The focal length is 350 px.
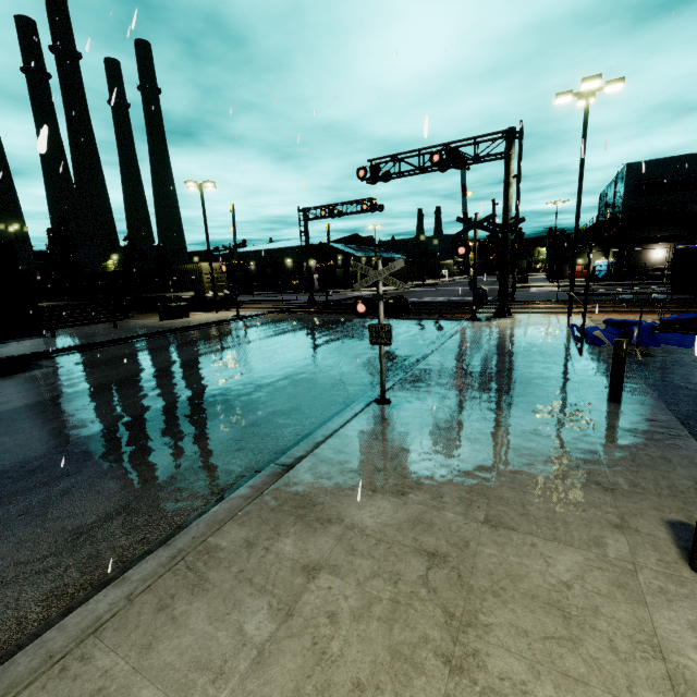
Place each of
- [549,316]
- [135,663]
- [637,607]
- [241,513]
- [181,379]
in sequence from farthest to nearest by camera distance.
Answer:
[549,316], [181,379], [241,513], [637,607], [135,663]

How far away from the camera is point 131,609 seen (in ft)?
9.43

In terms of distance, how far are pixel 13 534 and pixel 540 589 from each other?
5.80 m

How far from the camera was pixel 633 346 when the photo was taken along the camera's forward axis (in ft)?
36.9

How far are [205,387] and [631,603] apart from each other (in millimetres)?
9364

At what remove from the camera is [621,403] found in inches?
256

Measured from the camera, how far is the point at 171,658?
248cm

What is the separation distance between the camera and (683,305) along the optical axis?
1747 centimetres

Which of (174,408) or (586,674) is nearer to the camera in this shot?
(586,674)

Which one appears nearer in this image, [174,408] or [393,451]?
[393,451]

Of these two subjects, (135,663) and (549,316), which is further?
(549,316)

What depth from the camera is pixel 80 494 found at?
16.3ft

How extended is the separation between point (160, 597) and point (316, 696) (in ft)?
5.22

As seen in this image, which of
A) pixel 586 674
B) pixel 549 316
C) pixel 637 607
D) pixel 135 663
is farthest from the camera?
pixel 549 316

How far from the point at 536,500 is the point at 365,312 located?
4.12 meters

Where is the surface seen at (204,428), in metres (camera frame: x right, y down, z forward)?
(-2.89, 1.60, 6.98)

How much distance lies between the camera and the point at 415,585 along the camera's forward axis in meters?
2.96

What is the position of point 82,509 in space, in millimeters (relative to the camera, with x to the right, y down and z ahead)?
(-3543, 2137, 4637)

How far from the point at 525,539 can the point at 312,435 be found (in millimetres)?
3374

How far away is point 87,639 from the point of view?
8.68 ft

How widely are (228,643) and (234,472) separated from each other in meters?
2.91

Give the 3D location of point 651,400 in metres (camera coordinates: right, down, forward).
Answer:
(5.72, 0.98, 6.57)

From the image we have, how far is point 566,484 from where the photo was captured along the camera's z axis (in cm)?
421
